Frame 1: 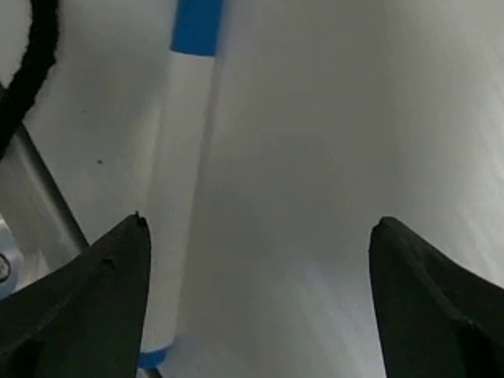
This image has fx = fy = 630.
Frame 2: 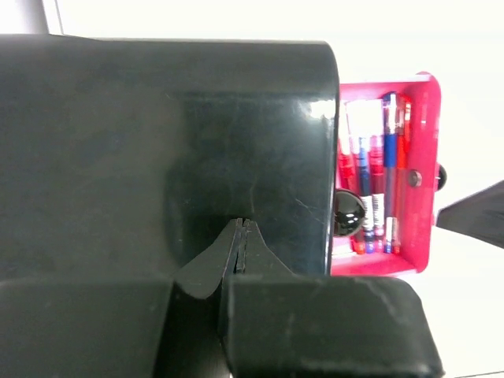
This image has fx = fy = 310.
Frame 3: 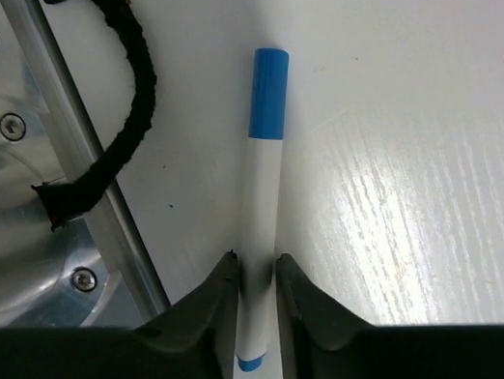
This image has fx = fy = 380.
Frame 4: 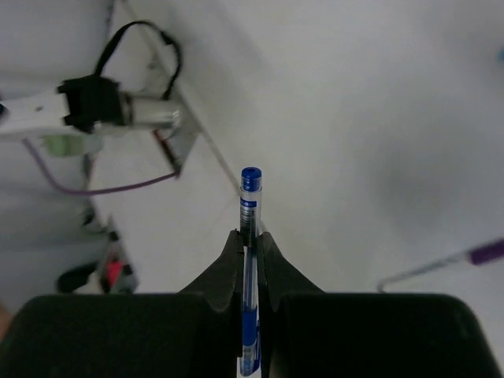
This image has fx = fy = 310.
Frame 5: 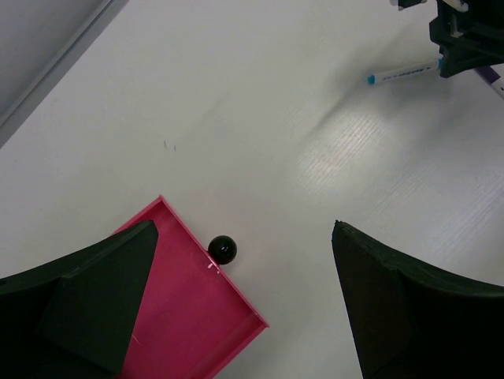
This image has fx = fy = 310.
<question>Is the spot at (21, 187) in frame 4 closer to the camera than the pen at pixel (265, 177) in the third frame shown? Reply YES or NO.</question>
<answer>NO</answer>
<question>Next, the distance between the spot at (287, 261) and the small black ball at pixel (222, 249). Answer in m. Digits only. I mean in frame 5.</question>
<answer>0.138</answer>
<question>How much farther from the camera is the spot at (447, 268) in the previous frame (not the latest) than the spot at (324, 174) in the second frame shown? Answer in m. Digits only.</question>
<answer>0.118</answer>
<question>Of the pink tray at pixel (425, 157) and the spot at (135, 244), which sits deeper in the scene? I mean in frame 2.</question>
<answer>pink tray at pixel (425, 157)</answer>
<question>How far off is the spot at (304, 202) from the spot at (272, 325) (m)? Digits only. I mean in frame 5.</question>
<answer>0.176</answer>
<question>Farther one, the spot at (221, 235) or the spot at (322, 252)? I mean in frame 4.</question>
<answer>spot at (221, 235)</answer>
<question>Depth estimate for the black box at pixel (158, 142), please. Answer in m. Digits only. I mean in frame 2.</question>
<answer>0.140</answer>
